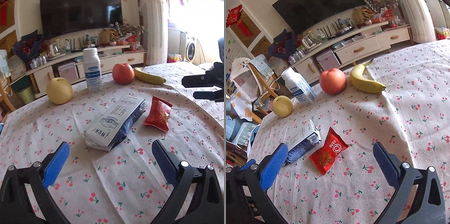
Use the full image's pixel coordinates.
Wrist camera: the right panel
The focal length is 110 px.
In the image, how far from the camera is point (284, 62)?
4.128 ft

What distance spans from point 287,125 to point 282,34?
1.467 m

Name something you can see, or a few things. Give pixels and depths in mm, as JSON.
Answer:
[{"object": "table", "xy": [416, 120], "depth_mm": 151}, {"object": "cluttered cabinet", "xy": [365, 46], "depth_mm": 1084}]

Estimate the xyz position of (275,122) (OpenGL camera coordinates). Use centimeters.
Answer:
(-26.4, -4.3, -39.5)

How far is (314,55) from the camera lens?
118.5cm

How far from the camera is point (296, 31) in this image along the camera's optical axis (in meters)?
1.061

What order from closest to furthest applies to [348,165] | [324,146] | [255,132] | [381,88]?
[348,165]
[324,146]
[381,88]
[255,132]

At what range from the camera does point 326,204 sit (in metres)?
0.129

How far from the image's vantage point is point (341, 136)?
0.210 metres

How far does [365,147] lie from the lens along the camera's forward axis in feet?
0.568

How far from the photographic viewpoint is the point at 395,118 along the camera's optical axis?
16.4 cm

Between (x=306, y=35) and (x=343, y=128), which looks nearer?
(x=343, y=128)

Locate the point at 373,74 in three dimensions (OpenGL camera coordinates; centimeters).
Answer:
(10.6, 10.9, -28.5)

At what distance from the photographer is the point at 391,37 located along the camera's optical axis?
38.52 inches

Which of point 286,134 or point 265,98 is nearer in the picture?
point 286,134

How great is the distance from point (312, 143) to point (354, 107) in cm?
11.8

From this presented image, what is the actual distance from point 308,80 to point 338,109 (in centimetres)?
125.2

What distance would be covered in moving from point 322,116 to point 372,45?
1.246 meters
